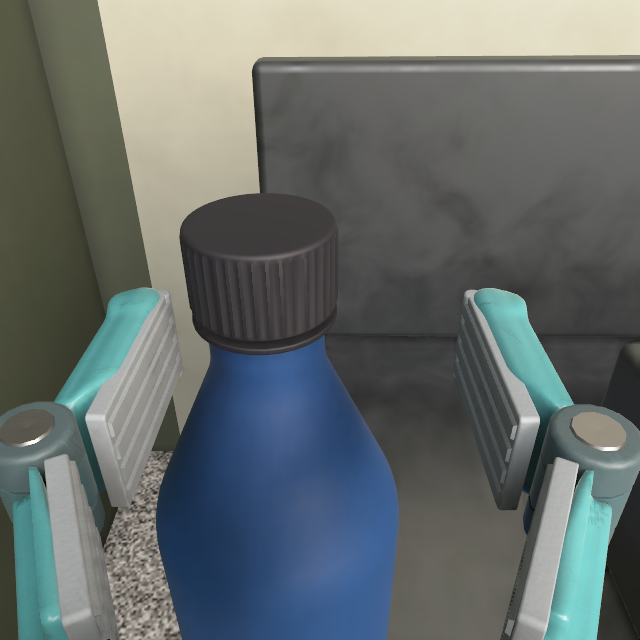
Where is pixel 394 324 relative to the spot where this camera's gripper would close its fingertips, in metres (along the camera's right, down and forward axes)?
(0.072, -0.004, 0.427)

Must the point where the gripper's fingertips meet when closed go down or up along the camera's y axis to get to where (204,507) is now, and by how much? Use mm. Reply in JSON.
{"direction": "down", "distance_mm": 38}

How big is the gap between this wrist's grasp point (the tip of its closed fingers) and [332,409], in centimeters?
1.7

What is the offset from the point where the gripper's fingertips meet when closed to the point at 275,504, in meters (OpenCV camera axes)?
(-0.010, 0.036, 0.005)

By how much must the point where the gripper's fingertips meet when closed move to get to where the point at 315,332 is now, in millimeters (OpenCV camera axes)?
(0, -5, -6)

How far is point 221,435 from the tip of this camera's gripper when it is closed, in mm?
30

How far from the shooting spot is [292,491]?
141 millimetres

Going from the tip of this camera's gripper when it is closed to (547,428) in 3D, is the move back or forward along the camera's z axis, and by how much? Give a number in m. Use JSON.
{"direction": "back", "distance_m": 0.036}

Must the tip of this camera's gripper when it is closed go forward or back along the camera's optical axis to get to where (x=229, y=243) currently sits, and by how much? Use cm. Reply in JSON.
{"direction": "back", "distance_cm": 1.8}

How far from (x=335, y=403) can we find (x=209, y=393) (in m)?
0.03

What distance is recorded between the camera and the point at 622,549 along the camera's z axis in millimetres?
344

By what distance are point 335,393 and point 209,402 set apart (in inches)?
1.22

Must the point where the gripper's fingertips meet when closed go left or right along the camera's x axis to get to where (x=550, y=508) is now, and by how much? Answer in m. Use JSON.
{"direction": "right", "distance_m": 0.034}

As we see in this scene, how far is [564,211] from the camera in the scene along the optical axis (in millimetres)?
498

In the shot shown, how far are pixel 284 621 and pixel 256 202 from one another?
0.340 ft

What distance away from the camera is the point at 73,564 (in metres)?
0.08

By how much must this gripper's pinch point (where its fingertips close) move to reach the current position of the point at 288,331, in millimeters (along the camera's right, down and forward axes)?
(-6, -6, -11)

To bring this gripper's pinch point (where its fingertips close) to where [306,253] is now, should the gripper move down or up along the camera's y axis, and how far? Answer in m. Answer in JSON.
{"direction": "up", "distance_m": 0.021}

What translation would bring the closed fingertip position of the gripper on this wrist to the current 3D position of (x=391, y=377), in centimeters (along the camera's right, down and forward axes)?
(6.4, 4.3, 38.8)

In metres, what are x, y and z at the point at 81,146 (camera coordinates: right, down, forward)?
(-0.464, -0.337, 1.152)
